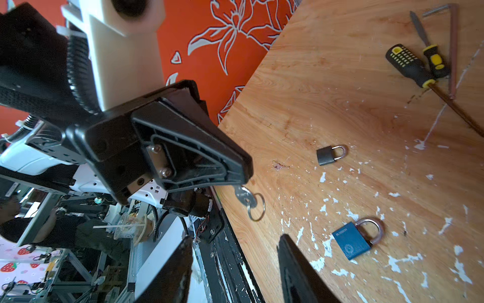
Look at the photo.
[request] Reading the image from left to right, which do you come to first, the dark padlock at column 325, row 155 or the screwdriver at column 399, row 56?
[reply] The dark padlock
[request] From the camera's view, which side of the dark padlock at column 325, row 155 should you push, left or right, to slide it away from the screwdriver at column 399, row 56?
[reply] Right
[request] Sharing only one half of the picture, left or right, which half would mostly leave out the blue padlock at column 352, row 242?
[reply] Left
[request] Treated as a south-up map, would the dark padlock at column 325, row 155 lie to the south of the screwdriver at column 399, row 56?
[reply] No
